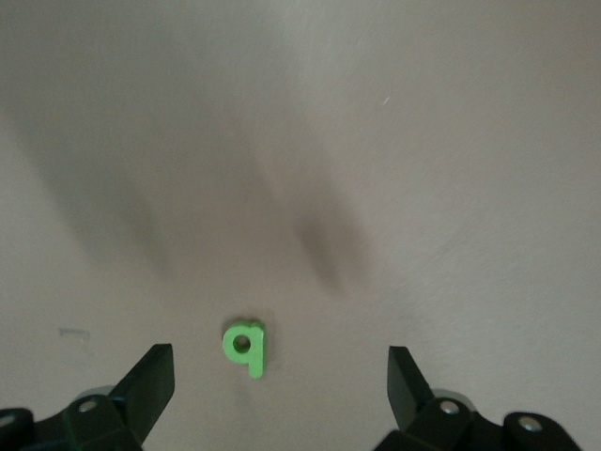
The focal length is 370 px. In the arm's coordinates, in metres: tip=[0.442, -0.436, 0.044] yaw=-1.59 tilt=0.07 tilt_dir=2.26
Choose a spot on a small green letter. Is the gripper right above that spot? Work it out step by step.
Small green letter: at (245, 335)
Spot straight below the gripper: (290, 322)
Offset right in the image ≈ -0.027 m
Offset up in the image ≈ -0.009 m
Image right, in the arm's axes = (cos(yaw), sin(yaw)) = (cos(-1.59), sin(-1.59)) = (-0.019, -1.000)
Image up, in the arm's axes = (-sin(yaw), cos(yaw)) = (1.000, -0.019)
Move = offset right × image right + offset up × image up = -0.027 × (-0.019, -1.000) + (-0.009) × (1.000, -0.019) = (-0.008, 0.027) m
Target = tip + move = (0.442, -0.436) + (-0.008, 0.027) = (0.434, -0.409) m
Distance to move = √((-0.008)² + 0.027²) = 0.028 m
Lined up (within 0.02 m)? 0.028 ≥ 0.02, so no
